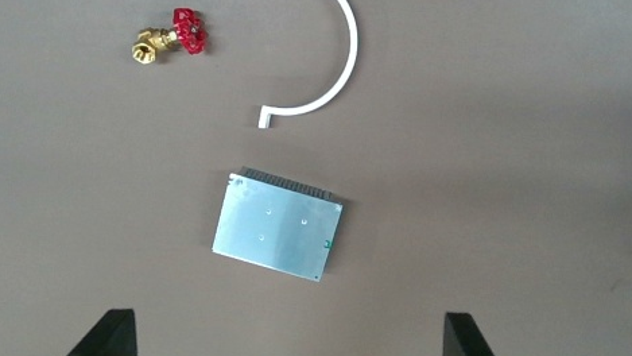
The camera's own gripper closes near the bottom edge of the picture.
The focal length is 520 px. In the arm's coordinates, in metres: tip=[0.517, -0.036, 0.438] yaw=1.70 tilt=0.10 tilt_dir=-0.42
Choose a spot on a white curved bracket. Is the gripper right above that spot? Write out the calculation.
White curved bracket: pixel (268, 111)
Where the gripper would land: (333, 130)
Offset right in the picture ≈ -0.071 m
Offset up in the picture ≈ 0.025 m
Picture right, in the arm's axes = (cos(yaw), sin(yaw)) = (cos(1.70), sin(1.70)) = (-0.129, 0.992)
Picture up, in the arm's axes = (-sin(yaw), cos(yaw)) = (-0.992, -0.129)
Move = offset right * picture right + offset up * picture up = -0.071 * (-0.129, 0.992) + 0.025 * (-0.992, -0.129) = (-0.016, -0.074) m
New position = tip + move = (0.517, -0.036) + (-0.016, -0.074) = (0.501, -0.110) m
Length of the move = sqrt((-0.016)^2 + (-0.074)^2) = 0.076 m
Lined up (within 0.02 m)? 0.076 >= 0.02, so no
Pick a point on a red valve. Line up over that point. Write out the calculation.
Red valve: pixel (187, 23)
Where the gripper would land: (333, 130)
Offset right in the picture ≈ -0.151 m
Offset up in the picture ≈ 0.121 m
Picture right, in the arm's axes = (cos(yaw), sin(yaw)) = (cos(1.70), sin(1.70)) = (-0.129, 0.992)
Picture up, in the arm's axes = (-sin(yaw), cos(yaw)) = (-0.992, -0.129)
Move = offset right * picture right + offset up * picture up = -0.151 * (-0.129, 0.992) + 0.121 * (-0.992, -0.129) = (-0.101, -0.165) m
New position = tip + move = (0.517, -0.036) + (-0.101, -0.165) = (0.416, -0.201) m
Length of the move = sqrt((-0.101)^2 + (-0.165)^2) = 0.193 m
Lined up to begin with (within 0.02 m)? 0.193 >= 0.02, so no
